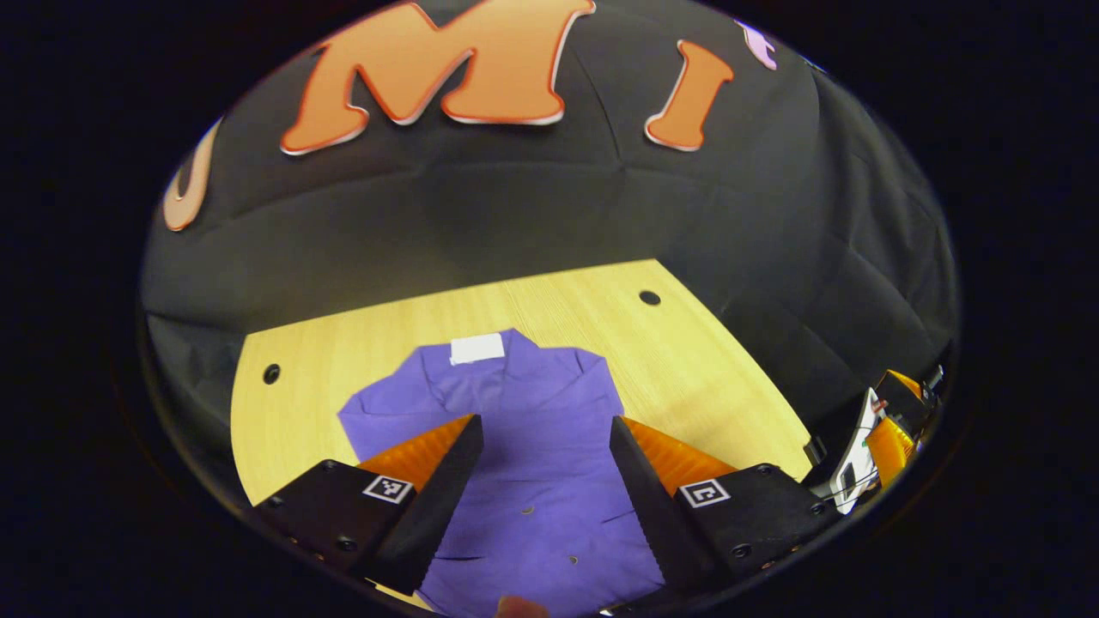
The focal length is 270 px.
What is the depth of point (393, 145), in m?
0.25
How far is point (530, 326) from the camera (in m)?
0.55
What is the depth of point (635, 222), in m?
0.57
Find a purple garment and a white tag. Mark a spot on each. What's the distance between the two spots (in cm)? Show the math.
Purple garment: at (539, 400), depth ≈ 41.6 cm
White tag: at (470, 348), depth ≈ 47.9 cm
Gap across the image ≈ 15.2 cm
Depth gap = 47.9 − 41.6 = 6.3 cm
Total distance = √(gap across the image² + depth gap²) = √(15.2² + 6.3²) = 16.5 cm
